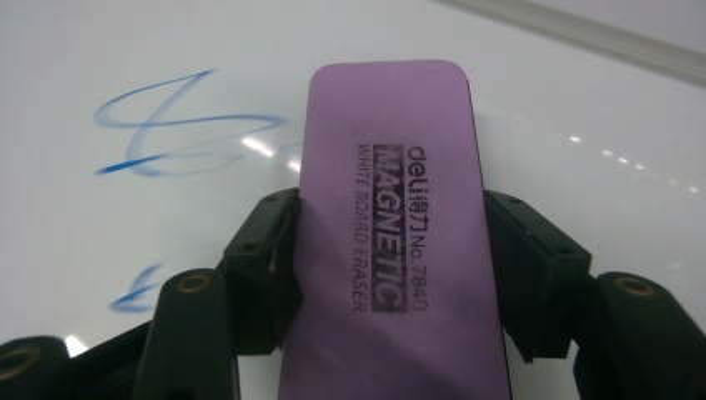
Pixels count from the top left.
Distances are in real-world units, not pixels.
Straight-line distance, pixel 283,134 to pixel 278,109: 13 millimetres.
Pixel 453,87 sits 97 millimetres from the camera.
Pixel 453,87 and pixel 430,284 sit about 53 millimetres from each other.
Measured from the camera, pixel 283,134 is 142 millimetres away.
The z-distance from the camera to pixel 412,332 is 77 millimetres.
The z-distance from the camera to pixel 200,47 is 163 millimetres.
